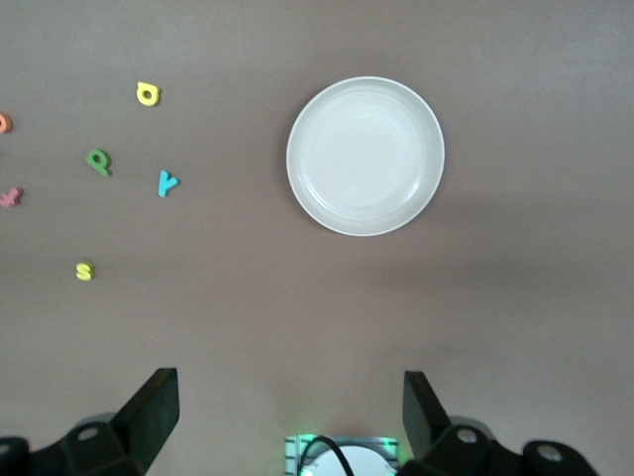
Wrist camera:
(1) distance from the spot at (346, 41) to the spot at (540, 454) in inches? Roughly is fine.
Solution: 18 inches
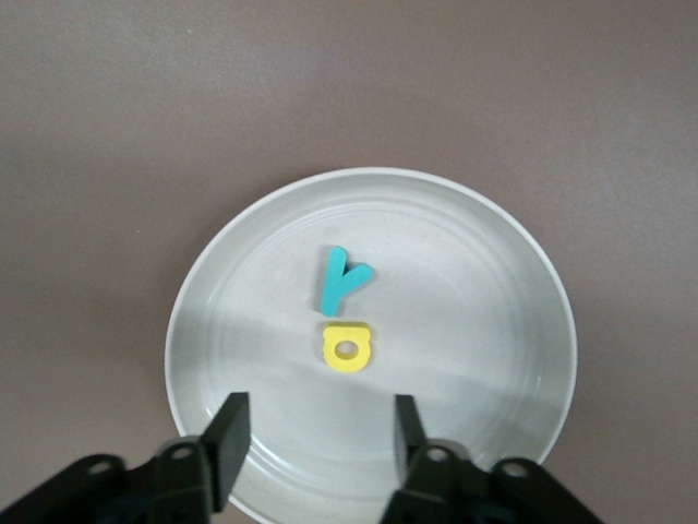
(2) distance from the spot at (76, 257) to the spot at (286, 388) in inches? Roughly is fine.
Solution: 5 inches
